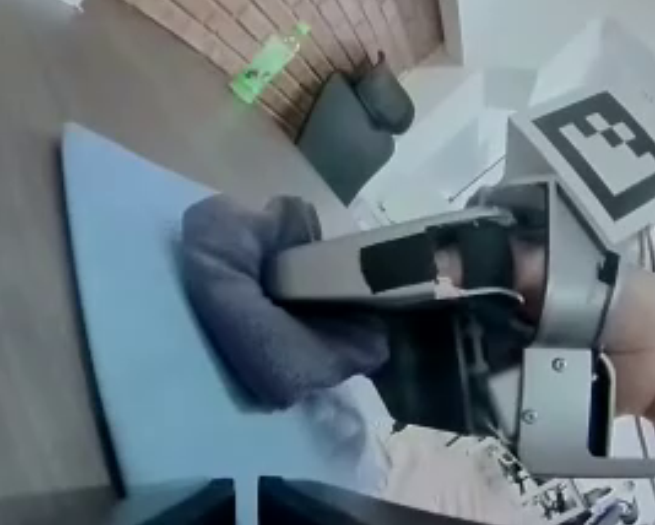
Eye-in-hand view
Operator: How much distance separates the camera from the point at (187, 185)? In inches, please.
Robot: Looks like 9.2 inches.
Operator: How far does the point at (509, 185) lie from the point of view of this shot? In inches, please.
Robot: 5.6 inches from the camera.
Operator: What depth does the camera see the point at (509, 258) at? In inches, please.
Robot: I'd say 5.8 inches.
